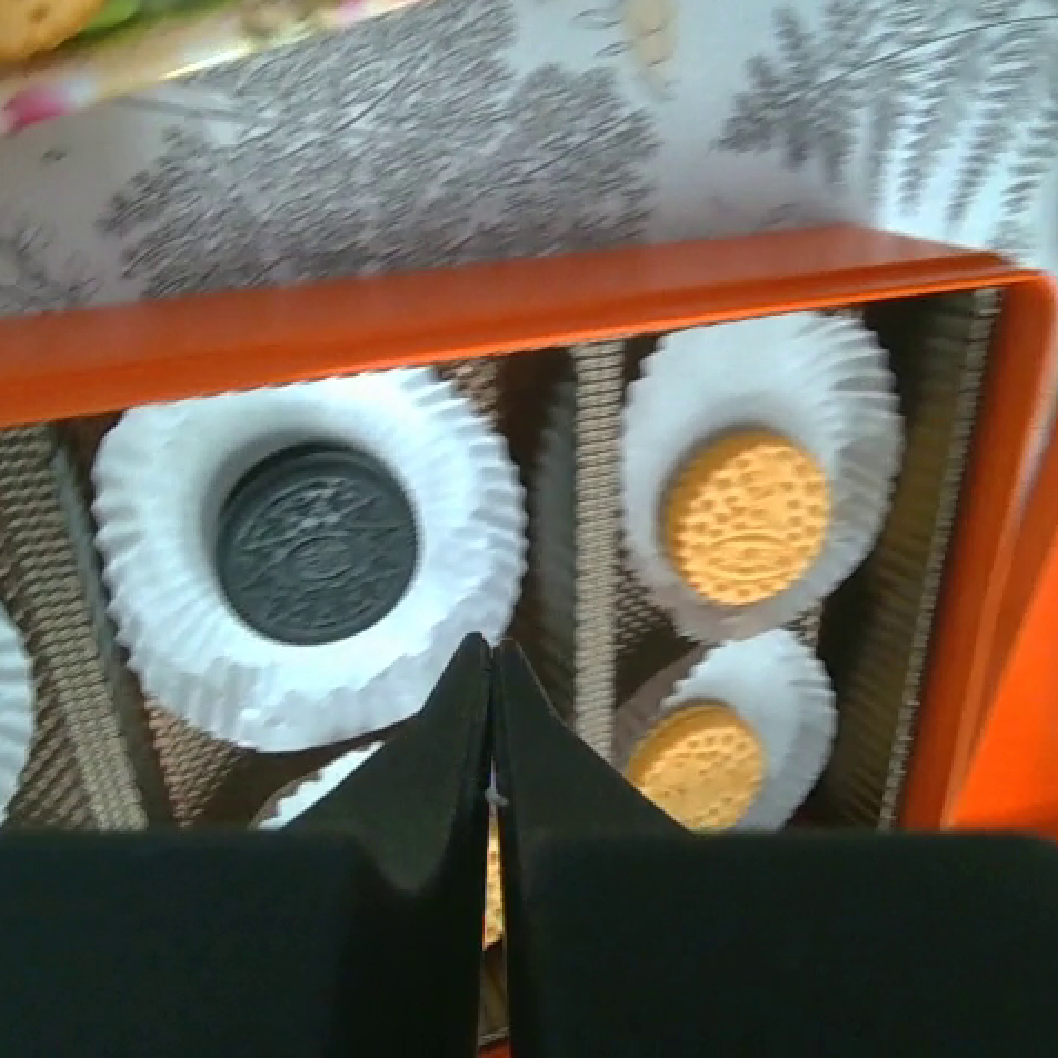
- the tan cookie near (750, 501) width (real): 4.6 centimetres.
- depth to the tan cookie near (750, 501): 25.1 centimetres.
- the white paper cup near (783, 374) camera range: 24.3 centimetres.
